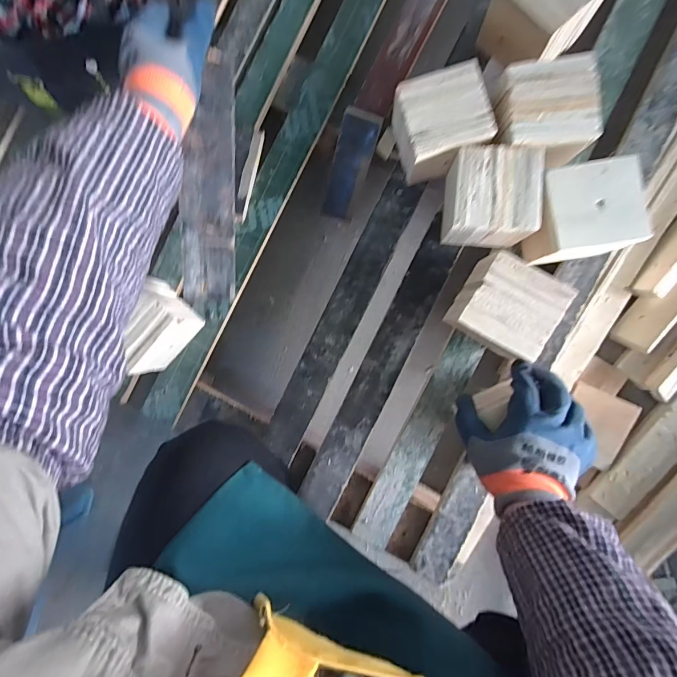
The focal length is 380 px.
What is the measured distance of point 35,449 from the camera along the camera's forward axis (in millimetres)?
189

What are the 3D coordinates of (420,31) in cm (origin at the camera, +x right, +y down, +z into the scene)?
(11.4, -43.7, 51.8)

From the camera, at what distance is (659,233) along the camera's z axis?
1.992ft

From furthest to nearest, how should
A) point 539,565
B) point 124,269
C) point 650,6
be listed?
1. point 650,6
2. point 539,565
3. point 124,269

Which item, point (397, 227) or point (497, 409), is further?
point (397, 227)

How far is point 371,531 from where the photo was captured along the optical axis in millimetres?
540

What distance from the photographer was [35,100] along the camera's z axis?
0.406m

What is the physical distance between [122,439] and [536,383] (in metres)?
0.677

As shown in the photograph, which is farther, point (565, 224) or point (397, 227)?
point (397, 227)

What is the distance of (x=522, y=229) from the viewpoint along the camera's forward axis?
0.440 meters

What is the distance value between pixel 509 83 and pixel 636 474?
56.9 centimetres

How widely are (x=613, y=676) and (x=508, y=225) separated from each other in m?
0.379

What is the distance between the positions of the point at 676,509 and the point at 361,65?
0.778m

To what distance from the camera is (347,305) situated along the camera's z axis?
53.7 cm

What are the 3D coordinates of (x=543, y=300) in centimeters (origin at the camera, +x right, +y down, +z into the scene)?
(22.2, -4.4, 43.5)

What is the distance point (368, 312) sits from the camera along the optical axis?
0.663 m

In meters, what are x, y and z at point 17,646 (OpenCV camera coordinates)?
(-0.112, 0.106, 0.132)

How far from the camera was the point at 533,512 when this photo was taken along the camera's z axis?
0.367 m

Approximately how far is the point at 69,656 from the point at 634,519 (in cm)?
70.9

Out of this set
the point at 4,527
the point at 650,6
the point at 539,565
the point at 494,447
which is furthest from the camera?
the point at 650,6

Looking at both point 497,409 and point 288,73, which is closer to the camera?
point 497,409

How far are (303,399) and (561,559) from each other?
1.052 feet

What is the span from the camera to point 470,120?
1.423 ft
